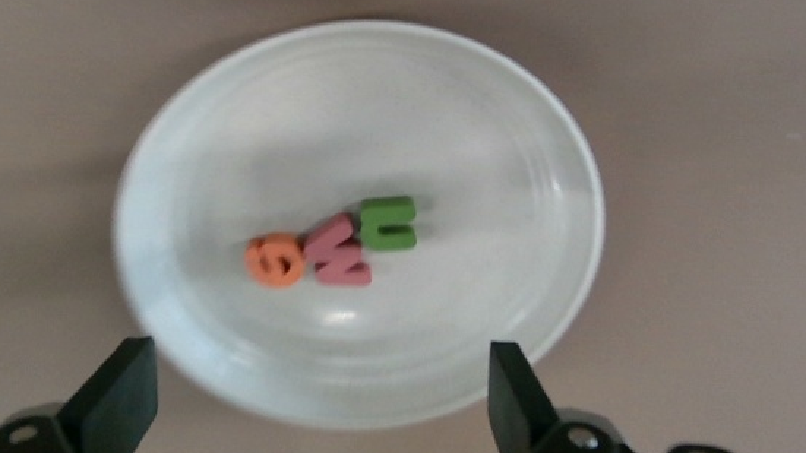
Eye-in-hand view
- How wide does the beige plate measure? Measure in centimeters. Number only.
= 19.9
